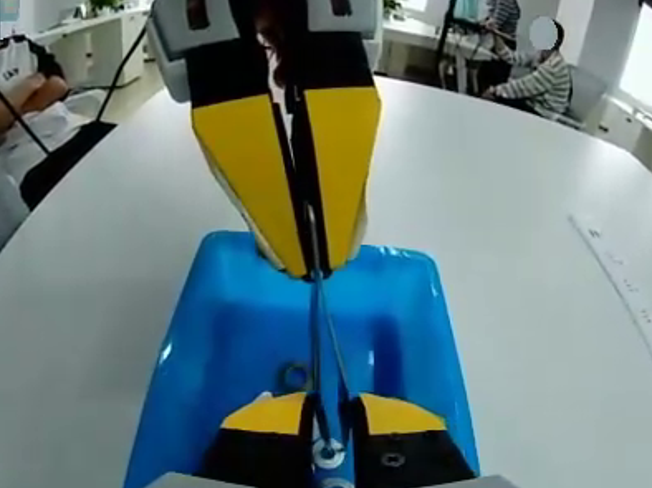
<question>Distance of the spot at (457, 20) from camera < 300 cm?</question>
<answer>Yes</answer>
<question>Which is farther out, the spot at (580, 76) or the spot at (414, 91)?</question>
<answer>That would be the spot at (580, 76).</answer>
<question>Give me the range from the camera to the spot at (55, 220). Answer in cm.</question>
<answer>Approximately 23.8 cm.</answer>
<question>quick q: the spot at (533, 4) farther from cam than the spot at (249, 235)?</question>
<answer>Yes</answer>
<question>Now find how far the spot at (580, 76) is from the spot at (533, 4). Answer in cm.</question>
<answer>Approximately 234.5 cm.</answer>
